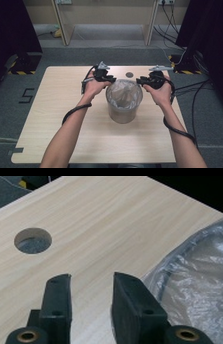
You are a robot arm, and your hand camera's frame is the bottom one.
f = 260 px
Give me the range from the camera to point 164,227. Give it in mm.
395mm.
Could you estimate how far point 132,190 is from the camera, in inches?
17.7in.
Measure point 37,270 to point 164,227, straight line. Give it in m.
0.199m.
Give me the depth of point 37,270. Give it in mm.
304mm.
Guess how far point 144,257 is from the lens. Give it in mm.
348mm.
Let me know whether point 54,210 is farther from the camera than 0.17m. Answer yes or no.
Yes.
